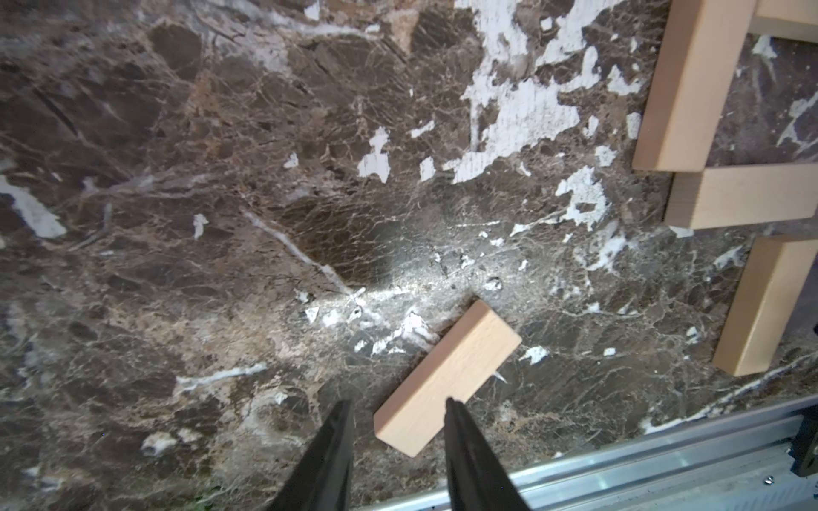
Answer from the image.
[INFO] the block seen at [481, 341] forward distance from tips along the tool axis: 5.2 centimetres
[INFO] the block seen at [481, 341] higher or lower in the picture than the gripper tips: higher
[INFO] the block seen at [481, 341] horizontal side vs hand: right
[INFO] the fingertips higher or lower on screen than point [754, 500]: higher
